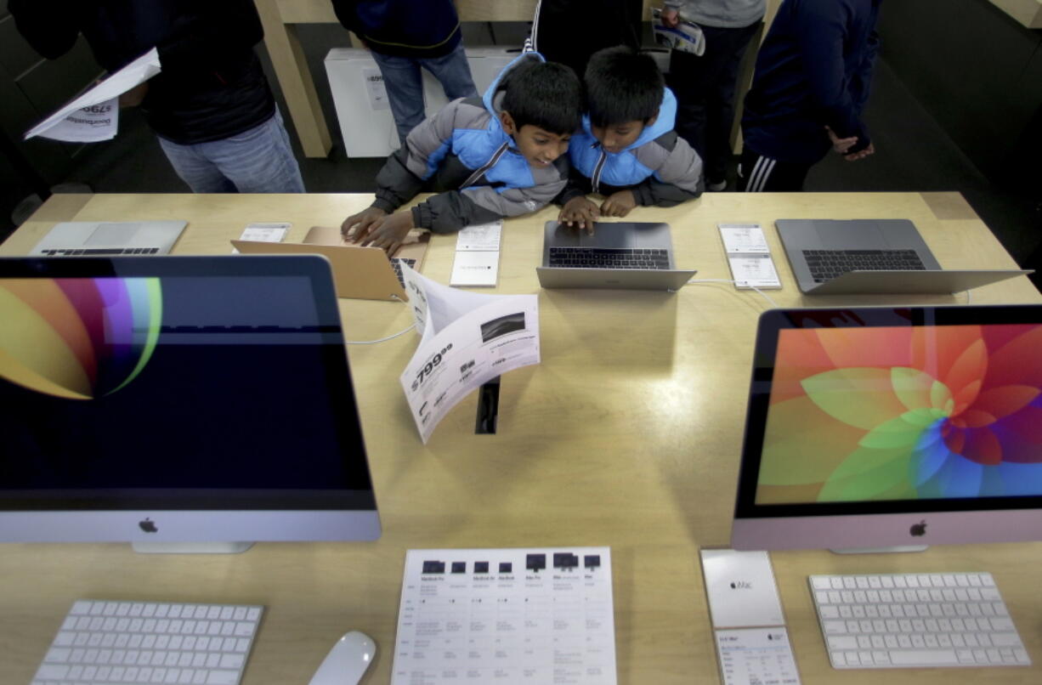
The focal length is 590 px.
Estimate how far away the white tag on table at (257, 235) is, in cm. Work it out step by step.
Edge pixels: (236, 239), (290, 225)
Actual size ~ 13.0 cm
Size in pixels = sqrt((290 - 236)**2 + (239 - 225)**2) = 56 px
Depth = focal length * actual size / size in pixels = 590 * 13.0 / 56 = 137.0 cm
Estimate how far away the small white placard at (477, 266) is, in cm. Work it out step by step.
Edge pixels: (452, 269), (498, 269)
Actual size ~ 10.1 cm
Size in pixels = 498 - 452 = 46 px
Depth = focal length * actual size / size in pixels = 590 * 10.1 / 46 = 129.5 cm
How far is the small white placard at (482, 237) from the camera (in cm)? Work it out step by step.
Edge pixels: (457, 236), (501, 235)
Actual size ~ 10.2 cm
Size in pixels = sqrt((501 - 457)**2 + (236 - 235)**2) = 44 px
Depth = focal length * actual size / size in pixels = 590 * 10.2 / 44 = 136.8 cm
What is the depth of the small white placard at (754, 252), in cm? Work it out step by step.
Edge pixels: (740, 223), (759, 289)
Actual size ~ 14.7 cm
Size in pixels = sqrt((759 - 740)**2 + (289 - 223)**2) = 69 px
Depth = focal length * actual size / size in pixels = 590 * 14.7 / 69 = 125.7 cm
